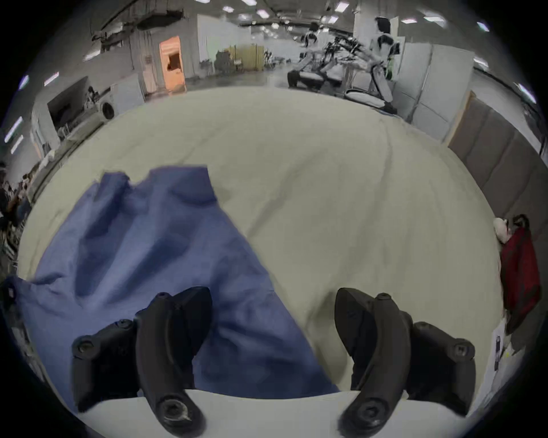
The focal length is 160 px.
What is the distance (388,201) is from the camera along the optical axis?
16.1 centimetres

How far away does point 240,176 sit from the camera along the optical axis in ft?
0.561

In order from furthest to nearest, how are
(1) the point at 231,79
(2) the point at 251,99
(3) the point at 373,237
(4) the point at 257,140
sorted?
(1) the point at 231,79 > (2) the point at 251,99 > (4) the point at 257,140 > (3) the point at 373,237

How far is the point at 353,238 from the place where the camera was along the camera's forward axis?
0.433 ft

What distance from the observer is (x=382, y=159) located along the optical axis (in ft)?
0.717

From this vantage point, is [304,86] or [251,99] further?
[304,86]

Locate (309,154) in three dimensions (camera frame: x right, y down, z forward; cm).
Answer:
(4.8, -8.7, 20.3)

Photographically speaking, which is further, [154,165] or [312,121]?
[312,121]

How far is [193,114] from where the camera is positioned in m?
0.315

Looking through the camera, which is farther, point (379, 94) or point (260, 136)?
point (379, 94)

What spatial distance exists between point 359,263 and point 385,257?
30mm

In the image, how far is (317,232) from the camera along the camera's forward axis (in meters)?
0.135

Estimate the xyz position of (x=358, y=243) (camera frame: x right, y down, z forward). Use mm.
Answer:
(74, 21, 129)

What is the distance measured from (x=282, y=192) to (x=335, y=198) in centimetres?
5.5

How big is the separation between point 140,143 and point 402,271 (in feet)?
1.522

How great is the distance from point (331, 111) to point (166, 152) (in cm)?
39.3

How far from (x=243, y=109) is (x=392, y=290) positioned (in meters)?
0.426

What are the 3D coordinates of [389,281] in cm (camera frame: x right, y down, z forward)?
(9.8, 5.3, 10.8)

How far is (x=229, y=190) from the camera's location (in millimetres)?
158

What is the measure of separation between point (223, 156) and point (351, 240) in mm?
179

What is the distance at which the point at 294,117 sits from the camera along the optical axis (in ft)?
0.962

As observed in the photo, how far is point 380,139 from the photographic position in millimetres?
272

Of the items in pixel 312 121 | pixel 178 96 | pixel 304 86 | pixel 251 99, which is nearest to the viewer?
pixel 312 121
